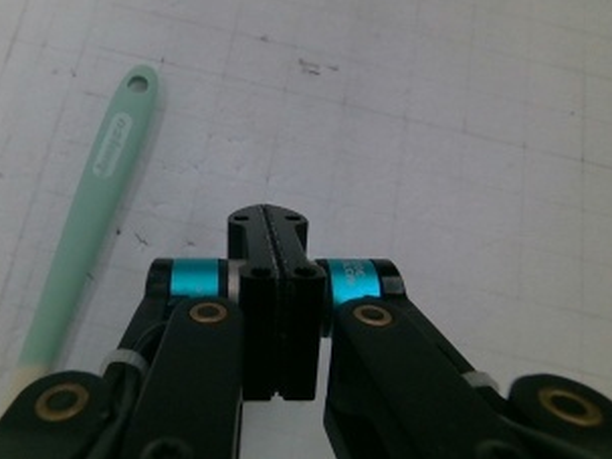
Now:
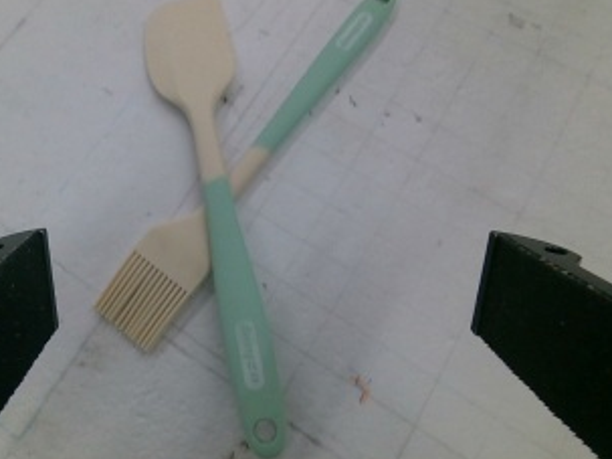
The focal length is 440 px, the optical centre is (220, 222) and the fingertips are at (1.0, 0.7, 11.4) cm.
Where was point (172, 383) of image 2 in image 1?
out of view
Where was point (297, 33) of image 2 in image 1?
[42, 161]
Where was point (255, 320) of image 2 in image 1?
out of view
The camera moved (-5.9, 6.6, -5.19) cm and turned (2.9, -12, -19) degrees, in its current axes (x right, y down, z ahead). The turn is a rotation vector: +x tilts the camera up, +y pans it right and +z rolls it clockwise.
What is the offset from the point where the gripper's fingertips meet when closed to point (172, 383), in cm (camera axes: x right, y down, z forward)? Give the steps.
Same point in image 1: out of view, so can't triangulate
Depth by eye ~ 17.5 cm
Right of the camera = (x - centre x) * depth / focal length = (172 - 220) * 17.5 / 440 = -1.9 cm
Down from the camera = (y - centre y) * depth / focal length = (383 - 222) * 17.5 / 440 = 6.4 cm
From the fingertips = (right, down, depth) - fingertips = (-1.9, 6.4, 17.5) - (1.0, 0.7, 11.4) = (-2.9, 5.7, 6.1) cm
Between the fingers? no
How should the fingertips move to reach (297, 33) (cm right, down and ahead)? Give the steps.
Same point in image 1: (42, 161)
Lens distortion: small
With the camera's turn undone = (42, 161) rotated by (-2.9, 12, 19) degrees = (165, 149)
Parallax in x = 165 - 297 = -132 px
Pixels from centre = 165 - 220 = -55 px
Depth = (focal length * move right - pixels from centre * move ahead) / parallax = (440 * (-5.9) - (-55) * (-5.19)) / (-132) = (-2596 - 285.45) / (-132) = -2881.45 / (-132) = 21.8 cm
Right of the camera = (x - centre x) * depth / focal length = (297 - 220) * 21.8 / 440 = 3.8 cm
Down from the camera = (y - centre y) * depth / focal length = (33 - 222) * 21.8 / 440 = -9.4 cm
From the fingertips = (right, down, depth) - fingertips = (3.8, -9.4, 21.8) - (1.0, 0.7, 11.4) = (2.8, -10.1, 10.4) cm
Between the fingers? no
